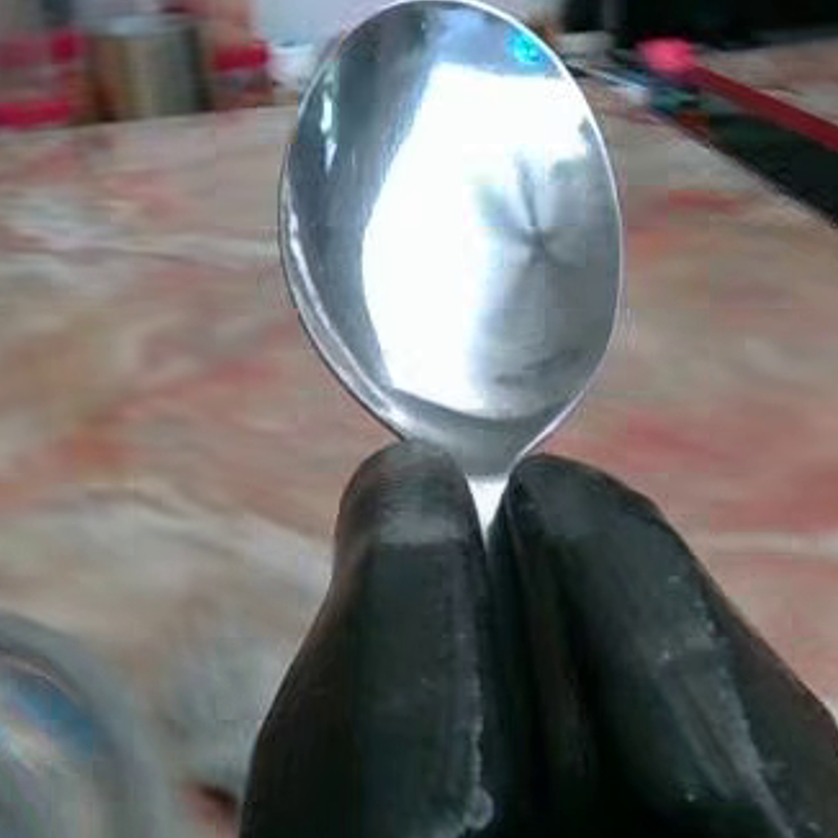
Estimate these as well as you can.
lens-to-metal spoon distance (millimetres): 117
width (the metal spoon) (millimetres): 46
